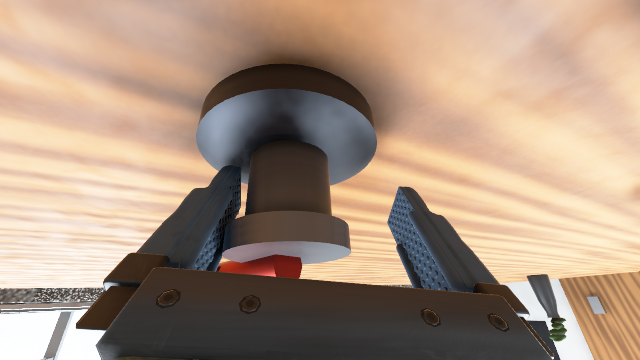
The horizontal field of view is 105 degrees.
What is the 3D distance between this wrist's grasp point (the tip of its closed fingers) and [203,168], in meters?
0.093

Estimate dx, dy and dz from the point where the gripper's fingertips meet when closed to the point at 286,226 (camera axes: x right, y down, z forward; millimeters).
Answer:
(-12, 8, -59)

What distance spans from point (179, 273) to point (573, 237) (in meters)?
0.652

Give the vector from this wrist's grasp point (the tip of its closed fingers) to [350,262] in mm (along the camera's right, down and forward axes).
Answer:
(78, 199, 473)

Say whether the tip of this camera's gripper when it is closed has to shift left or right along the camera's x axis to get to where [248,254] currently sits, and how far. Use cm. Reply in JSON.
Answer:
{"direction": "left", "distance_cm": 3.2}

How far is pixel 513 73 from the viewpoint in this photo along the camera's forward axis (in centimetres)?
11.7

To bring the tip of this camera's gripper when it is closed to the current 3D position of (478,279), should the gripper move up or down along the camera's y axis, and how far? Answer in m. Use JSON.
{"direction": "down", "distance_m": 0.025}

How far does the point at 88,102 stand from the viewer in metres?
0.122

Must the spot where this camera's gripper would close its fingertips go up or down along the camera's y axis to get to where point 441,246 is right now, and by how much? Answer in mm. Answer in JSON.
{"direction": "down", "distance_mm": 18}

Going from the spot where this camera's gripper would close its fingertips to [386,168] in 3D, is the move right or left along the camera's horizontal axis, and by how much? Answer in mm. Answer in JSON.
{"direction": "right", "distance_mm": 53}

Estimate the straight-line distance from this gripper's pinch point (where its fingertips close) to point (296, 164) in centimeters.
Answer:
4.1

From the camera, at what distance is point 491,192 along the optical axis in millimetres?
247

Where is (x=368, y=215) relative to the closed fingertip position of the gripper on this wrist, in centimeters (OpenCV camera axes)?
(5.9, 3.2, 14.3)

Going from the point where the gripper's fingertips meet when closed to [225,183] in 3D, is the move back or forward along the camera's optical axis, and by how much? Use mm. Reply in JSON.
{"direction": "back", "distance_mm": 30}

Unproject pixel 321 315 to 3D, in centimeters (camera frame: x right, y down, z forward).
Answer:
(0.0, 3.1, 5.6)

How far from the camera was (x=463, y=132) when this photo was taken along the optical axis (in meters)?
0.156

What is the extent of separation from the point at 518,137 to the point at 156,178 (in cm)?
26.3

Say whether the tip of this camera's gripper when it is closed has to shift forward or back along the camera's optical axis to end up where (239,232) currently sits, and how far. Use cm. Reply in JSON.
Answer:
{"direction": "back", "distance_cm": 5.5}

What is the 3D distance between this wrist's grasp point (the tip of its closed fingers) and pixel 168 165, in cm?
11.3

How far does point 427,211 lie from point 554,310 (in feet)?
5.304
